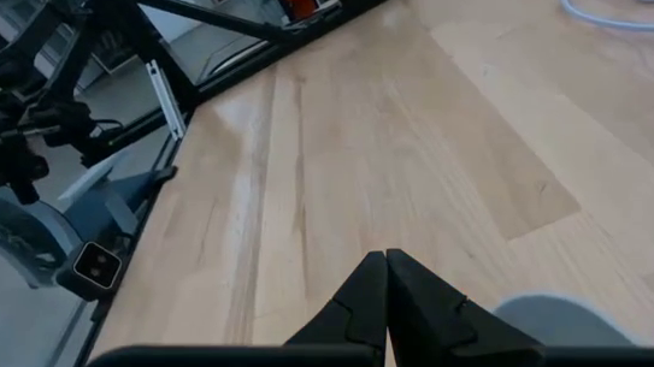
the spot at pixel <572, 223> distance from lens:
22.1 cm
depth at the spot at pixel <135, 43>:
70.0 cm
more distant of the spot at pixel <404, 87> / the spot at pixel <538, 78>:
the spot at pixel <404, 87>
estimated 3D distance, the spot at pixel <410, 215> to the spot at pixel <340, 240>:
5.9 cm
